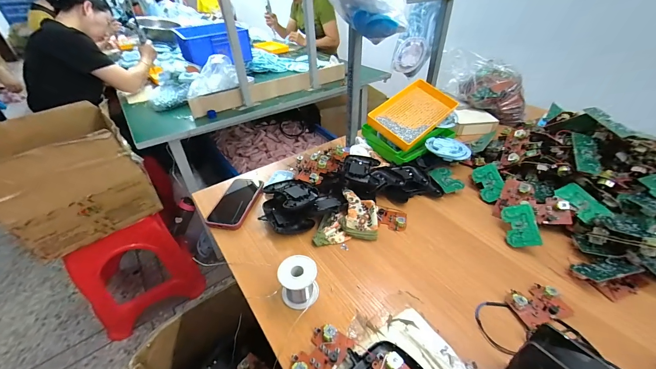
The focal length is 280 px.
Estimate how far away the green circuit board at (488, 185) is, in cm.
67.6
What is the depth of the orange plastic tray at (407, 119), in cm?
81.5
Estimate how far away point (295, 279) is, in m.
0.441
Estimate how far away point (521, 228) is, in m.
0.567
